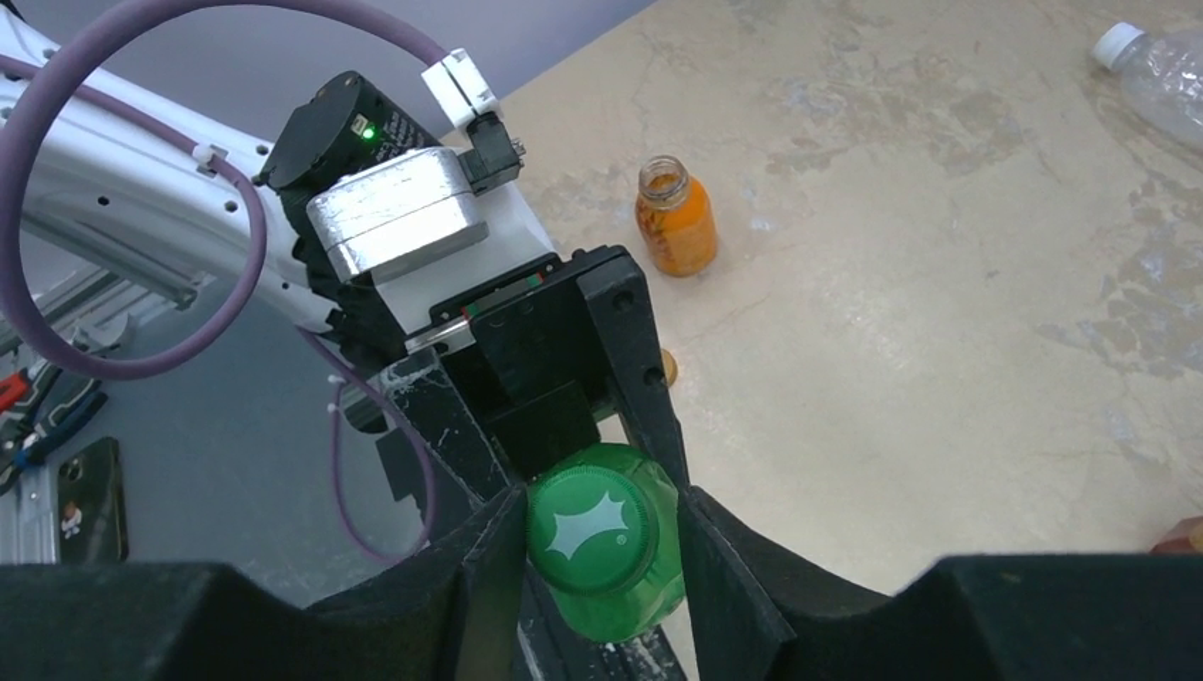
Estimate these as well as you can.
Q1. depth relative to the camera, the green bottle at (603, 545) vs the orange bottle at (674, 216): farther or closer?
A1. Closer

Q2. At a 1 inch opening, is the orange bottle at (674, 216) narrow enough for the gripper fingers?
A2. No

Q3. Pretend the robot grabs the orange bottle at (674, 216) and brings it to the white cap at (1117, 39). Does the gripper carry it left or right in the frame?
A3. Right

Q4. To reach the white cap at (1117, 39), which is stationary, would the green bottle at (603, 545) move closer to the camera or farther from the camera?
A4. Farther

